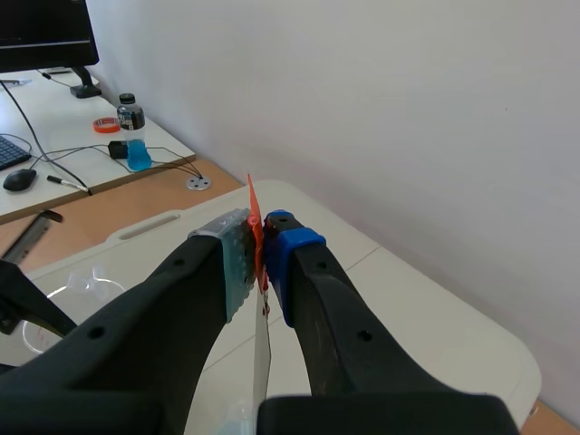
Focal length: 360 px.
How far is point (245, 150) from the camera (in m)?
1.007
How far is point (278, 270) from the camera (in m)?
0.110
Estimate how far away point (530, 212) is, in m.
0.535
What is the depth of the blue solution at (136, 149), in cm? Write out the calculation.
True span: about 9.0 cm
Opposite edges: (134, 139), (141, 169)
Span in pixels = sqrt((141 - 134)^2 + (169 - 139)^2) = 31 px
Distance = focal length * true span / span in pixels = 360 * 9.0 / 31 = 104.5 cm
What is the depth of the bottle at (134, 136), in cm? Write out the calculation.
True span: about 22.1 cm
Opposite edges: (126, 94), (141, 169)
Span in pixels = sqrt((141 - 126)^2 + (169 - 94)^2) = 76 px
Distance = focal length * true span / span in pixels = 360 * 22.1 / 76 = 104.7 cm
